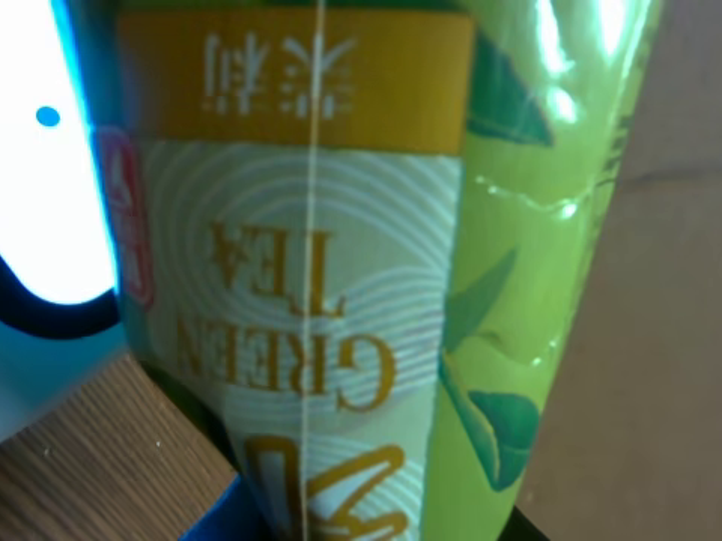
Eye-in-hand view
Depth difference? point (x=140, y=395) vs. point (x=71, y=247). Report lengths in centimeters. Reply in plain English.
It's 9.0cm deeper.
How far is point (x=710, y=251) from me, looking through this camera? Report lengths in centimeters. Reply in plain English.
Around 18.3cm.
what is distance of point (x=163, y=460) to the camera
Report lengths in centimeters. Reply in plain English.
Somewhere near 17.8cm.
